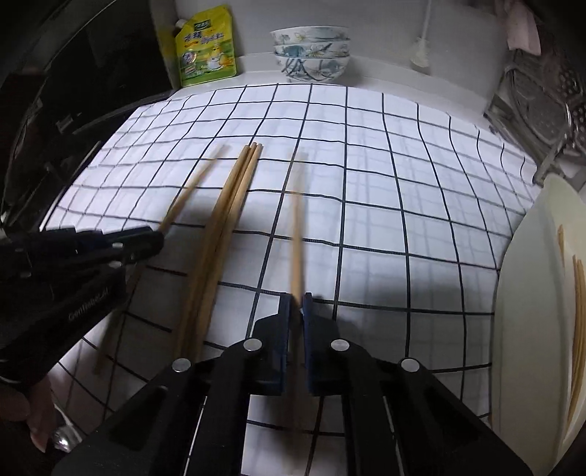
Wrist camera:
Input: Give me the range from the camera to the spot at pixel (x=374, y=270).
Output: 13.8 centimeters, roughly.
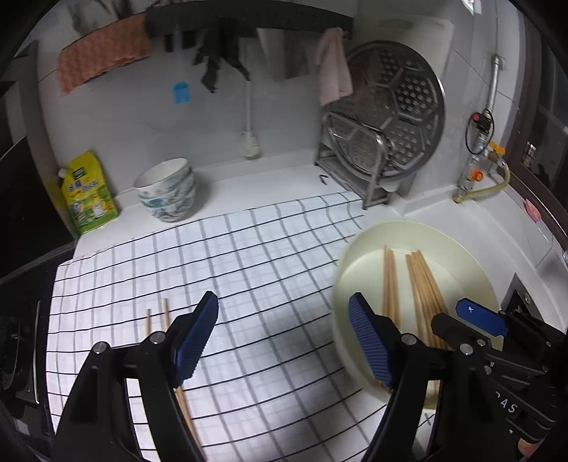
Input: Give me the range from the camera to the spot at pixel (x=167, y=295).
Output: 29.0 centimeters, roughly.
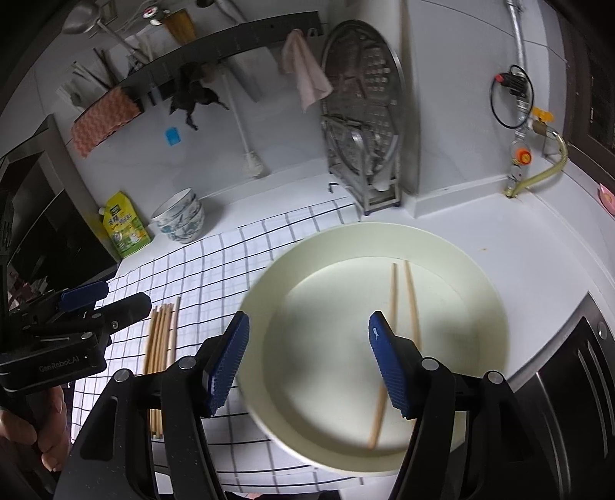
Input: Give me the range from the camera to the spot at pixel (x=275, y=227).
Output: 44.4 centimeters, roughly.
